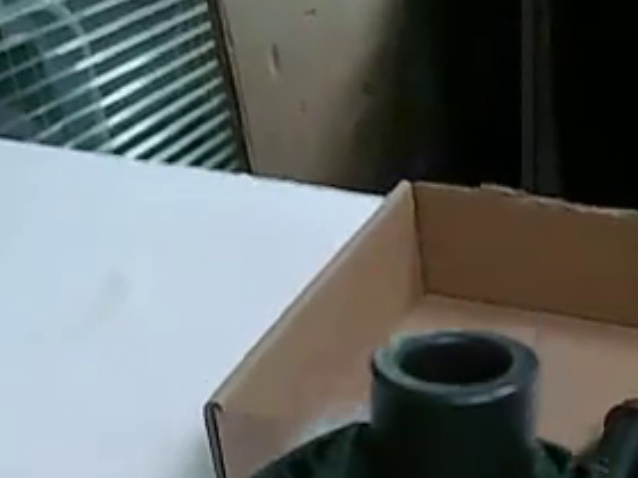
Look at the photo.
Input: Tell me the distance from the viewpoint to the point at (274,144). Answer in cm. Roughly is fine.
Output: 125 cm
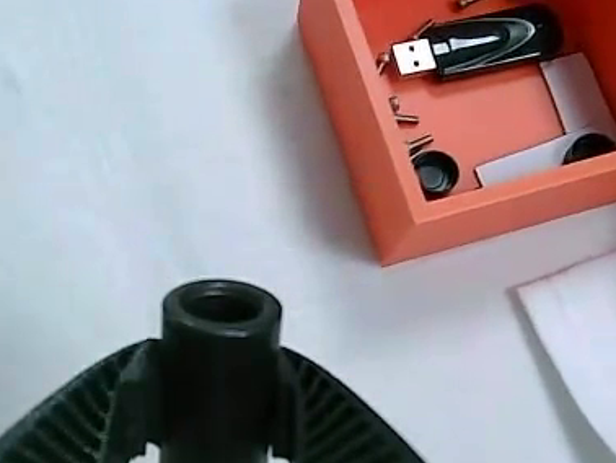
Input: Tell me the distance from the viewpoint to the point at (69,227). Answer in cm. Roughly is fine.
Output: 25 cm
